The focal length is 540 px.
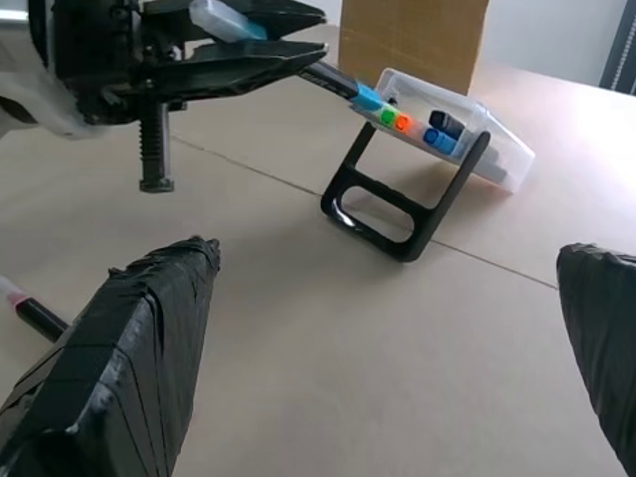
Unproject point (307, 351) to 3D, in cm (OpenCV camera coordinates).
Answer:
(-0.4, 5.3, 25.5)

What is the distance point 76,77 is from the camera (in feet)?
0.674

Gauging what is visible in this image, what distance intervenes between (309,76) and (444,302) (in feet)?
0.458

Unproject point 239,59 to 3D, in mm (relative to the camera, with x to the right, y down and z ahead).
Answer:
(-30, -70, 208)

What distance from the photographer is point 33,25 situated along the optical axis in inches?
6.94

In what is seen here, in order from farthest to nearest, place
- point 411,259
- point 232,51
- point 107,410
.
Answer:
point 411,259
point 232,51
point 107,410

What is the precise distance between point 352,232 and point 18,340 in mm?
186

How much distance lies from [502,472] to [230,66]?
18.9 centimetres

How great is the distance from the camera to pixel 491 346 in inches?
10.20

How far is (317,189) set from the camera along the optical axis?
1.223 feet

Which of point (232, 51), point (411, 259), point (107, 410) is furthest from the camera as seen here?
point (411, 259)

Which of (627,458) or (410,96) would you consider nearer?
(627,458)

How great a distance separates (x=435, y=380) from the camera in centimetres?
24.2

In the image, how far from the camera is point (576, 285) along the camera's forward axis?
94 mm

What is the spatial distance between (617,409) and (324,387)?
0.550ft

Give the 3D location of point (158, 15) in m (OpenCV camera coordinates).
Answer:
(-0.064, -0.090, 0.214)

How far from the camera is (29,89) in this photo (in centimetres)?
19.9

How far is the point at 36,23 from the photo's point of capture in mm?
182

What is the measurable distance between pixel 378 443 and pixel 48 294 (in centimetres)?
17.9

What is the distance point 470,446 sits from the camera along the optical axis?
0.706 ft

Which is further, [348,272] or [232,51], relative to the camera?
[348,272]

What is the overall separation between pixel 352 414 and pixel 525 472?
0.070m

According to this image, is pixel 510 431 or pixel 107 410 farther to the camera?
pixel 510 431
